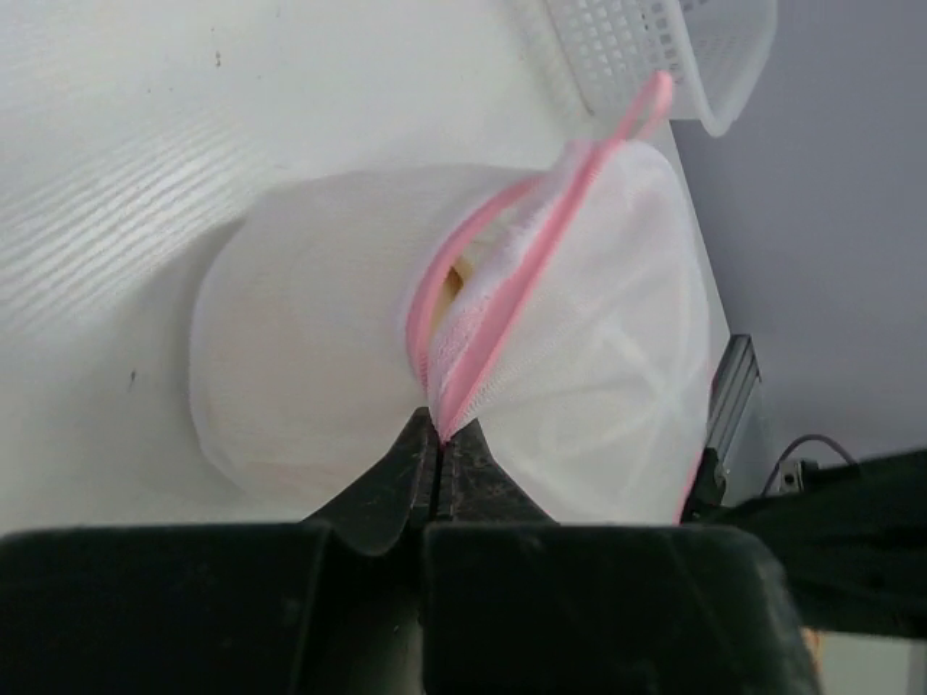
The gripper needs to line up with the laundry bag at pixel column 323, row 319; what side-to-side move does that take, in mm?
Left 64 millimeters.
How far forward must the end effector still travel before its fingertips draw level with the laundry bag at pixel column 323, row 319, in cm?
About 10.6 centimeters.
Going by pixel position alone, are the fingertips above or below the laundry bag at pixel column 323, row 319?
Below.
